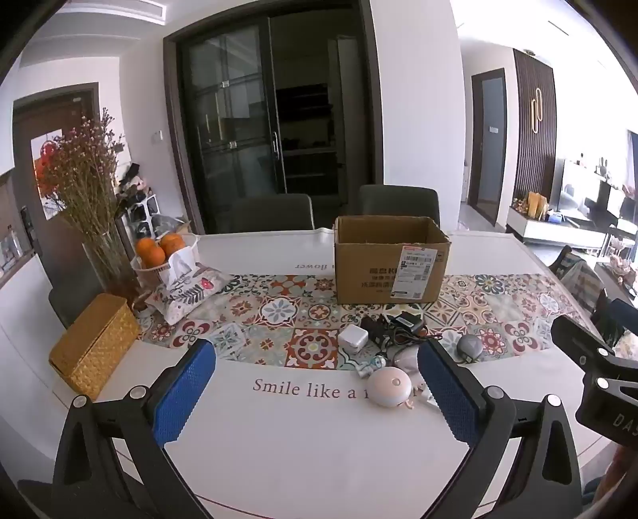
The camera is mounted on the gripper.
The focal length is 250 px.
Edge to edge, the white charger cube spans 4.9 cm.
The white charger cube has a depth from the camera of 42.6 cm.
